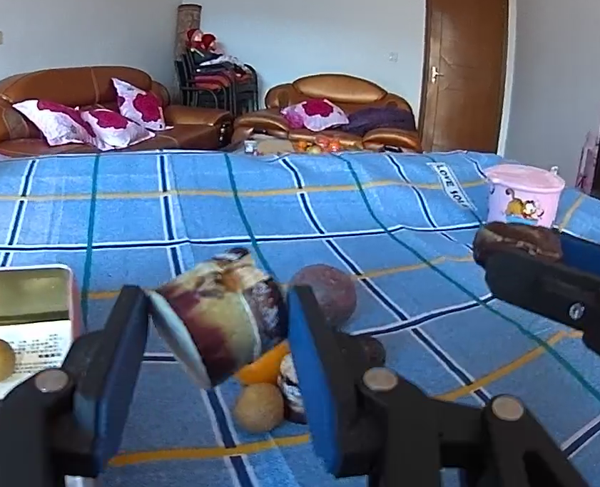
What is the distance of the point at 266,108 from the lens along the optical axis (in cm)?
394.1

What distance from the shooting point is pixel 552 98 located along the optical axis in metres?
3.209

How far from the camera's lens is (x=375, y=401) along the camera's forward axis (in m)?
0.080

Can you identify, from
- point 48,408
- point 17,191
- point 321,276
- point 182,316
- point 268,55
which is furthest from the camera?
point 268,55

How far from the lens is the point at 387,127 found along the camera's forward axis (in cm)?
347.7

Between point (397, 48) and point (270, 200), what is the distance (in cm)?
408.3

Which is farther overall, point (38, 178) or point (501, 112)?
point (501, 112)

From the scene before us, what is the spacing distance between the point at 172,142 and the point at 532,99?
327.2cm

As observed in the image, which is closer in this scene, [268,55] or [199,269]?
[199,269]

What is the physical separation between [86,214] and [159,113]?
2.968 m

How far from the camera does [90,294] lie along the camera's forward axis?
1.006ft

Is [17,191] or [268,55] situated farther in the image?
[268,55]

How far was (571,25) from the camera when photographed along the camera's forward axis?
2.726 meters

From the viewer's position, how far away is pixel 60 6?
8.137 feet

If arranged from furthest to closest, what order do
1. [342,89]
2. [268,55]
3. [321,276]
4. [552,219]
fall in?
[268,55] → [342,89] → [552,219] → [321,276]

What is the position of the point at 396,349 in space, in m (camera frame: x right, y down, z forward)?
(0.069, 0.074, 0.295)

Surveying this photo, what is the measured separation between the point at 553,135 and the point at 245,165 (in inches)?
143.23

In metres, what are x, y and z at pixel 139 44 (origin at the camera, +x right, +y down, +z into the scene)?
(-1.443, -1.831, 3.520)

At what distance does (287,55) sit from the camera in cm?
415.9

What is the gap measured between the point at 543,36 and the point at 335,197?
3.893m

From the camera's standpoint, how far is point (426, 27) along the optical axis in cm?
386.2

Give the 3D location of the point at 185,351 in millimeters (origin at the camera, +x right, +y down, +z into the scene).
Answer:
(-28, 28, 106)

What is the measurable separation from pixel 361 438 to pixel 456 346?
9.75 inches
